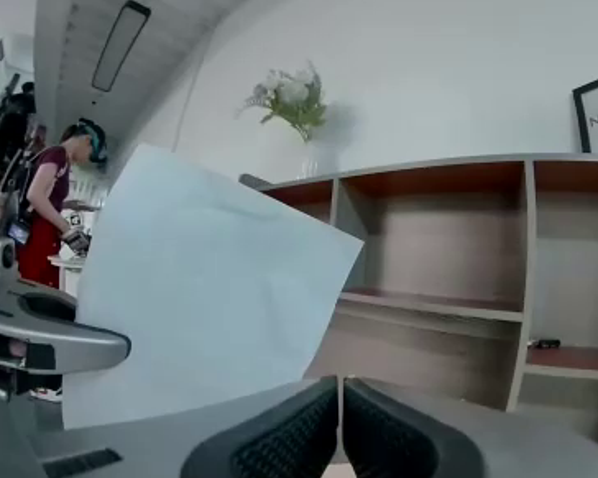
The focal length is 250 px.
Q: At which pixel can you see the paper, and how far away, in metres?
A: (196, 293), 0.20 m
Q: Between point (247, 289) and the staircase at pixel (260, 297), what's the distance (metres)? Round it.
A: I can't answer that: there isn't a staircase in the photo.
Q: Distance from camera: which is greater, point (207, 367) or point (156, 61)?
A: point (156, 61)
